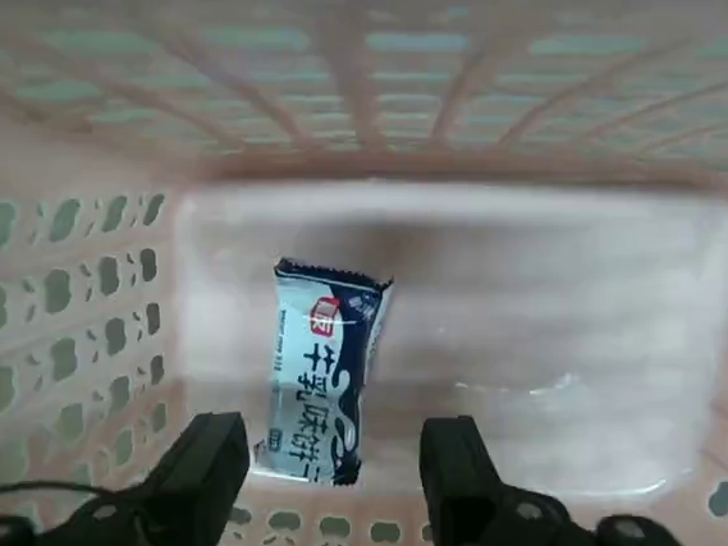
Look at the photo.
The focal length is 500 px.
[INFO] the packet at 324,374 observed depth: 0.199 m
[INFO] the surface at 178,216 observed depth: 0.206 m
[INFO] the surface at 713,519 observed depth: 0.200 m
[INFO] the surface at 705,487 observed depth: 0.208 m
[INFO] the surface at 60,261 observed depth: 0.149 m
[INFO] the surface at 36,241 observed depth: 0.137 m
